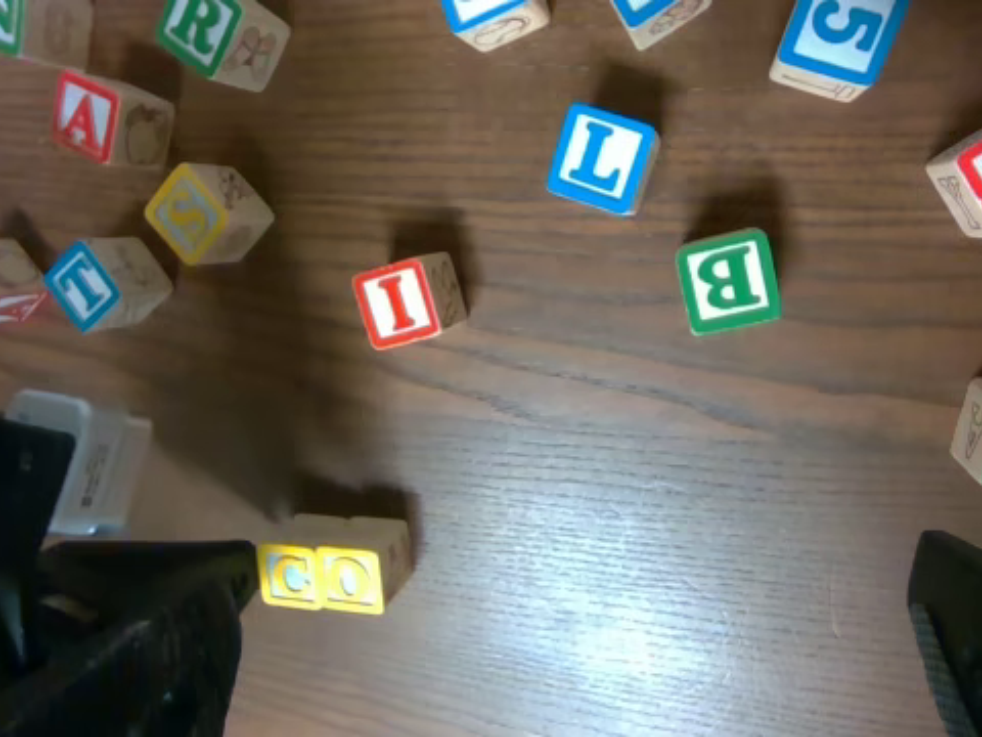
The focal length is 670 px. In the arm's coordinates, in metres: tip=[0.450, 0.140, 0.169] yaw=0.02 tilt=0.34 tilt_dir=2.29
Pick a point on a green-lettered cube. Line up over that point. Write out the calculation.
Green-lettered cube: pixel (727, 263)
Spot straight below the gripper: (652, 381)
Offset right in the picture ~ 0.026 m
Offset up in the picture ~ 0.046 m
Picture right, in the arm's axes = (cos(yaw), sin(yaw)) = (cos(0.02), sin(0.02)) = (1.000, 0.020)
Picture up, in the arm's axes = (-sin(yaw), cos(yaw)) = (-0.020, 1.000)
Move = offset right * picture right + offset up * picture up = 0.026 * (1.000, 0.020) + 0.046 * (-0.020, 1.000) = (0.025, 0.047) m
Target = tip + move = (0.450, 0.140) + (0.025, 0.047) = (0.475, 0.187) m
Length of the move = sqrt(0.025**2 + 0.047**2) = 0.053 m
Lined up to begin with (within 0.02 m)? 0.053 >= 0.02, so no
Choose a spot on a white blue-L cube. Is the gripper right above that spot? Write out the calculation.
White blue-L cube: pixel (604, 160)
Spot straight below the gripper: (652, 381)
Offset right in the picture ~ -0.015 m
Offset up in the picture ~ 0.080 m
Picture right, in the arm's axes = (cos(yaw), sin(yaw)) = (cos(0.02), sin(0.02)) = (1.000, 0.020)
Picture up, in the arm's axes = (-sin(yaw), cos(yaw)) = (-0.020, 1.000)
Move = offset right * picture right + offset up * picture up = -0.015 * (1.000, 0.020) + 0.080 * (-0.020, 1.000) = (-0.017, 0.080) m
Target = tip + move = (0.450, 0.140) + (-0.017, 0.080) = (0.433, 0.220) m
Length of the move = sqrt((-0.017)**2 + 0.080**2) = 0.082 m
Lined up (within 0.02 m)? 0.082 >= 0.02, so no
